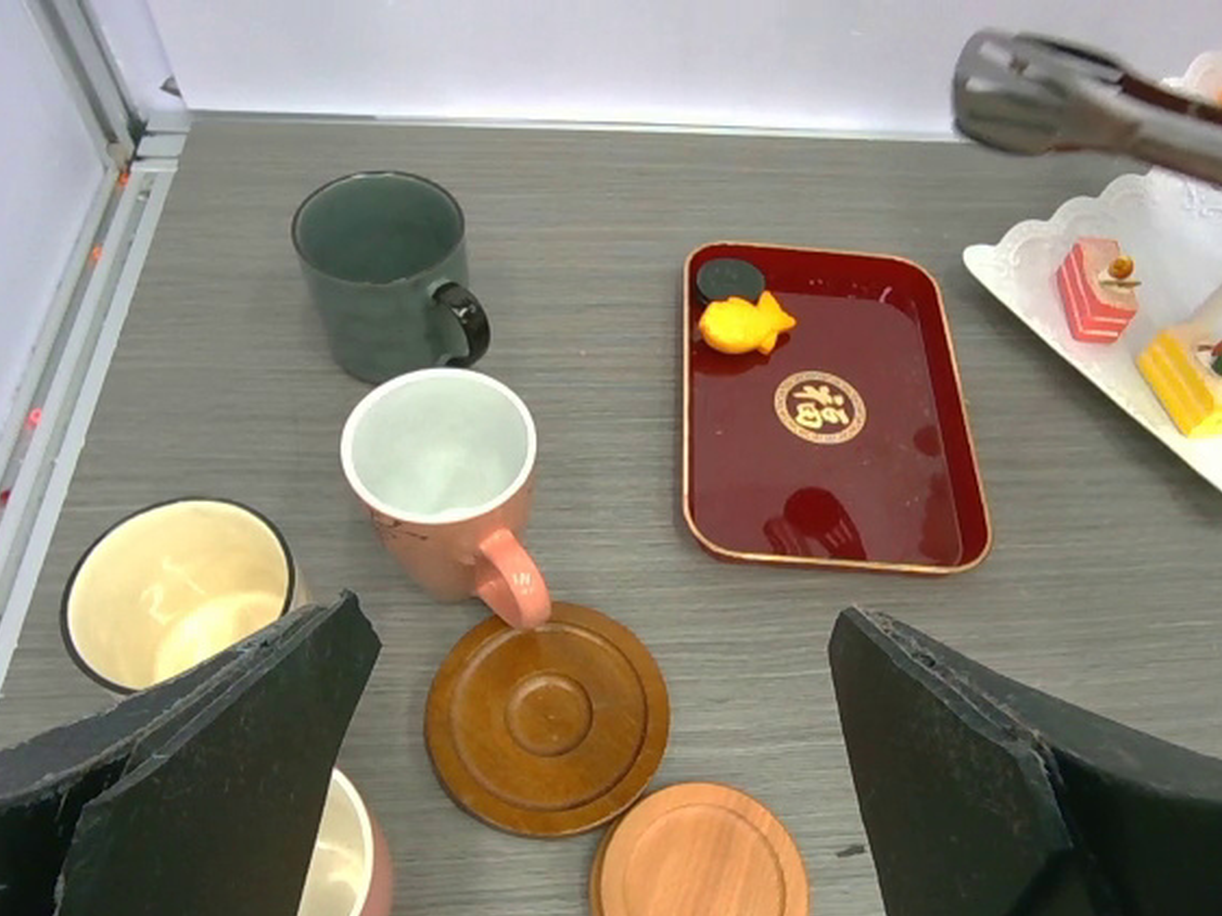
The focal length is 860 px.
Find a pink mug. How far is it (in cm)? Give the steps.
Location: (437, 446)
Endpoints: (431, 369), (452, 600)
Apparent size = √((452 - 431)² + (600 - 369)²) = 232 px
Real size ≈ 11.1 cm
Distance from the camera = focal length × real size / apparent size = 860 × 11.1 / 232 = 41.1 cm
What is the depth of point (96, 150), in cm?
62.4
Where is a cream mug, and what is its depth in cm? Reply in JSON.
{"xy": [187, 576], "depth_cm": 37.3}
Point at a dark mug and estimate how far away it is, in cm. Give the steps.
Location: (376, 237)
Endpoints: (312, 293), (466, 257)
Apparent size = √((466 - 312)² + (293 - 257)²) = 158 px
Real size ≈ 8.2 cm
Distance from the camera = focal length × real size / apparent size = 860 × 8.2 / 158 = 44.6 cm
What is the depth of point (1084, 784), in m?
0.074
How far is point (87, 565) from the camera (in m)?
0.333
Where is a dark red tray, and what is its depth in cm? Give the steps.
Location: (871, 489)
Endpoints: (684, 408), (964, 408)
Apparent size = 964 - 684 = 280 px
Real size ≈ 16.6 cm
Distance from the camera = focal length × real size / apparent size = 860 × 16.6 / 280 = 51.0 cm
